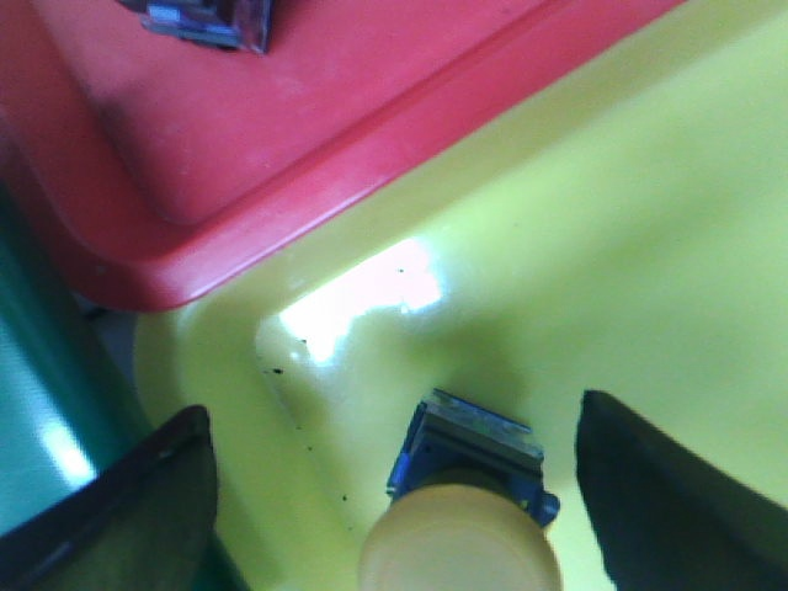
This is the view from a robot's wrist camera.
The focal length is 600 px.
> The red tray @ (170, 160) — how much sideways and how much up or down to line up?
Left by 2.9 in and up by 1.5 in.
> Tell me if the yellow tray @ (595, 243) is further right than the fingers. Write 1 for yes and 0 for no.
1
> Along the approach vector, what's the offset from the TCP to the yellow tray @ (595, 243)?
Around 2.9 in.
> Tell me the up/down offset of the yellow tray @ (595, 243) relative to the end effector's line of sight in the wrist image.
Up by 0.7 in.
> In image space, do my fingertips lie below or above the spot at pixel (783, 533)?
Above.
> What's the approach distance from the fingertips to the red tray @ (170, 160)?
Around 3.7 in.
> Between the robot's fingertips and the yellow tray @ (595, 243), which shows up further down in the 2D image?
The robot's fingertips.
